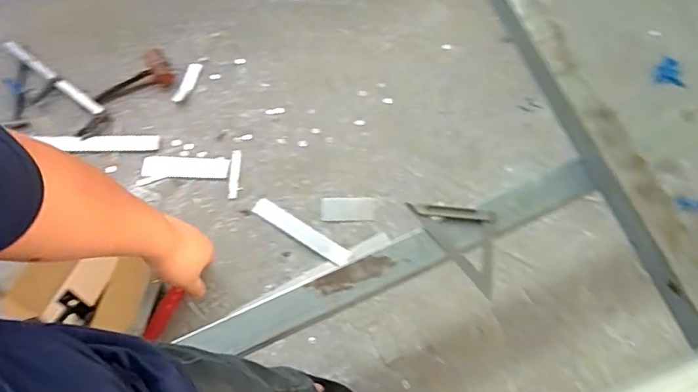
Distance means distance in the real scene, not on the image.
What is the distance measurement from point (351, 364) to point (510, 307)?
0.45 m

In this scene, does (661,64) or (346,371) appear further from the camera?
(661,64)

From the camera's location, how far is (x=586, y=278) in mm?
1373

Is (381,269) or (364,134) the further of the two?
(364,134)

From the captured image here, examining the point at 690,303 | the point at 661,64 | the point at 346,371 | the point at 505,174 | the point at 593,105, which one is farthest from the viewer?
the point at 661,64

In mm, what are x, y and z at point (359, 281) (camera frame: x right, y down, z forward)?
(23, 179, 1015)

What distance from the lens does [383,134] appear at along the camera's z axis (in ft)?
4.94

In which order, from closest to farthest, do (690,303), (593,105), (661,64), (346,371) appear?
(690,303)
(593,105)
(346,371)
(661,64)

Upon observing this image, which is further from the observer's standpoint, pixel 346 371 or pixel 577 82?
pixel 346 371

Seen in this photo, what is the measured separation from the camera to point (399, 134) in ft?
4.95

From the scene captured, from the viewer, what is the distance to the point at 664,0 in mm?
1718

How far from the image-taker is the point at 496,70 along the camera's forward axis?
5.281 feet

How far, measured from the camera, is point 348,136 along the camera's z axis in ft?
4.96

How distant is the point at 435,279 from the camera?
132.1 centimetres

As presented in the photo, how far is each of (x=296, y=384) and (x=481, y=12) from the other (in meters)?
1.42

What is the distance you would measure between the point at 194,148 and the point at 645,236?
1.22 m

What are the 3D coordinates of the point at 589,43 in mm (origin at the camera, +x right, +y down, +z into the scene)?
(846, -537, 1711)

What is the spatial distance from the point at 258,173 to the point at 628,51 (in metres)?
1.33

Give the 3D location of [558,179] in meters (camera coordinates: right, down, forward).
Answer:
(0.467, -0.037, 1.083)

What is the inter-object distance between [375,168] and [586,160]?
61.0cm

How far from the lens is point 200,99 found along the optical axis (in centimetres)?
155.5

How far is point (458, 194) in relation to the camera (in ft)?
4.67

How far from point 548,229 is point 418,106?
53.8 cm
